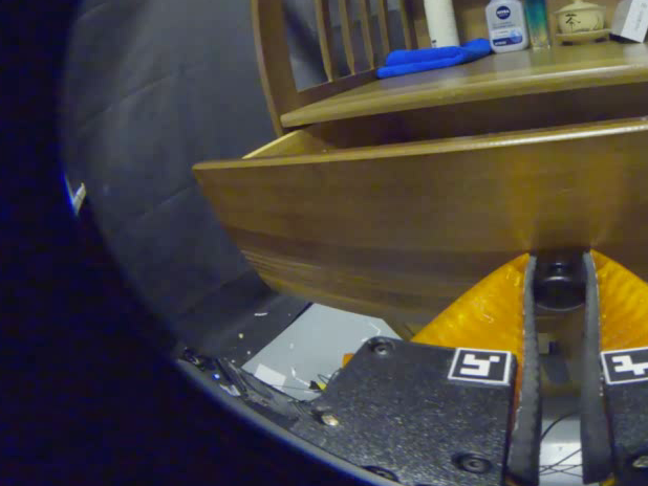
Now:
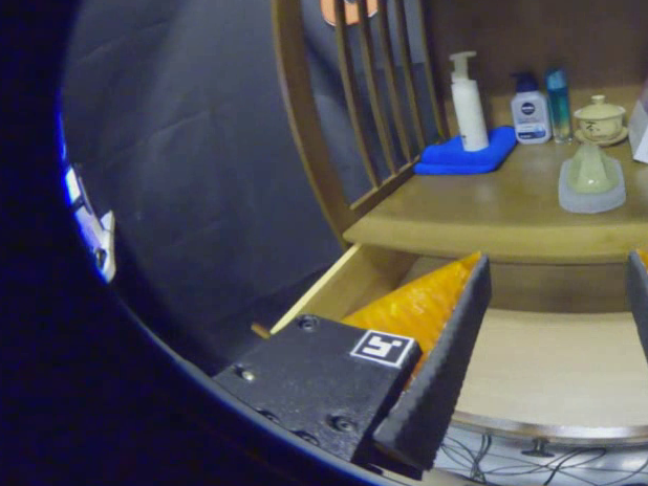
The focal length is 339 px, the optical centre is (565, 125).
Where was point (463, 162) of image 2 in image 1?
[430, 58]
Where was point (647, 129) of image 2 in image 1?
[631, 7]
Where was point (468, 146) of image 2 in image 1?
[436, 45]
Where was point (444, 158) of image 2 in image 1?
[409, 58]
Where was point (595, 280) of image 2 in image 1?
hidden
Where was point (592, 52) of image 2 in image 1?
out of view
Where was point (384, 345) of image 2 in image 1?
on the gripper
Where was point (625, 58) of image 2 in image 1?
out of view
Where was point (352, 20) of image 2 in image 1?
out of view
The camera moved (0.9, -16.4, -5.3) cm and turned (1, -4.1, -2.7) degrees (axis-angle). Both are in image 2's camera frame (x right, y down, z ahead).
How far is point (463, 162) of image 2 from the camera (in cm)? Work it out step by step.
Match in image 1: (430, 58)
Lens distortion: too large to triangulate
Depth by eye ≈ 49.3 cm
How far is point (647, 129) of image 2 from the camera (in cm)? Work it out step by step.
Match in image 1: (631, 7)
Lens distortion: too large to triangulate
Depth by eye ≈ 43.8 cm
